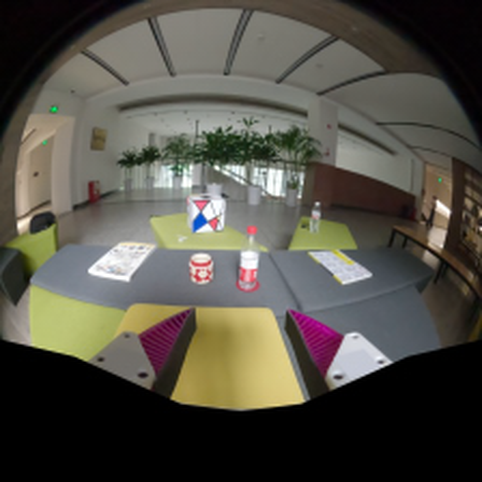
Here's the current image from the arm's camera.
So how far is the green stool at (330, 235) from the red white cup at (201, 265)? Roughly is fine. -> 108 centimeters
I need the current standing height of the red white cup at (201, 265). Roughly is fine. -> 9 centimeters
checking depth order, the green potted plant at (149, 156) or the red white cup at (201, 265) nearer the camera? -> the red white cup
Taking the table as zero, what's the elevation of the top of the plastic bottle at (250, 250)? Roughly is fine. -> 23 centimeters
